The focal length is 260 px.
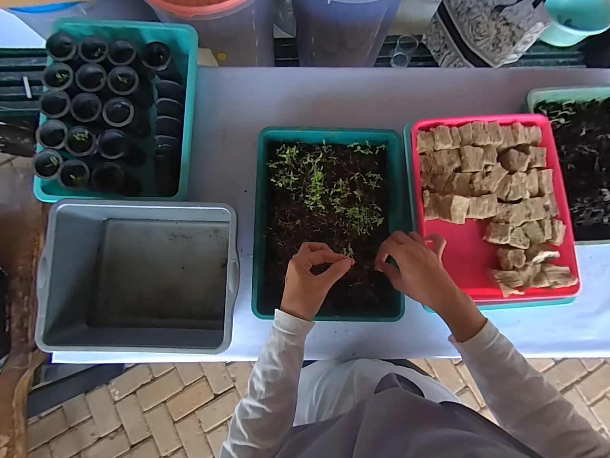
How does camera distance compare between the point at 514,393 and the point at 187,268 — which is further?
the point at 187,268

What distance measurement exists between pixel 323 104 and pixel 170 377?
135.0cm

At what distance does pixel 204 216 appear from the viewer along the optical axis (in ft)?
1.644

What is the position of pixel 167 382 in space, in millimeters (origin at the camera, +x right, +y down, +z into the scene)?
(-645, 717, 1204)

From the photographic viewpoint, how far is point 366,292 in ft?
1.530

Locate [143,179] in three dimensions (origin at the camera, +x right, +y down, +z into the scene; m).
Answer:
(-0.324, -0.100, 0.516)

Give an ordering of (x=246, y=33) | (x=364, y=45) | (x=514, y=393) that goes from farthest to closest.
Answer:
(x=364, y=45) → (x=246, y=33) → (x=514, y=393)

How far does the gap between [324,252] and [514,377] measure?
0.844 feet

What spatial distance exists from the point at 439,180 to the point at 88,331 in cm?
66.8

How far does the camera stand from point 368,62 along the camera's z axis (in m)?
0.876

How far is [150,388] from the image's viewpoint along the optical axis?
47.30 inches

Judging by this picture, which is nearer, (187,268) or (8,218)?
(187,268)

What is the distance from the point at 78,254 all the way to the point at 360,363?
0.519 metres

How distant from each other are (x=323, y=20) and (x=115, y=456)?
6.248ft

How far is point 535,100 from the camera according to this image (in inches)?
20.30

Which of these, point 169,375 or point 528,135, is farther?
point 169,375

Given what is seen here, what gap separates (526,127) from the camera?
456 millimetres

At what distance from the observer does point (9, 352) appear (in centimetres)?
81.6

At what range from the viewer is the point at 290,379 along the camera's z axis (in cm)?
31.3

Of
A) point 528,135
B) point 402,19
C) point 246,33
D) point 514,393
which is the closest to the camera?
point 514,393

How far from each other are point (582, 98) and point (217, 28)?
85.4 centimetres

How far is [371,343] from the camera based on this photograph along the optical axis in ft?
1.576

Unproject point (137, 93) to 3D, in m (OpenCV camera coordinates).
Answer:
(-0.309, -0.248, 0.472)
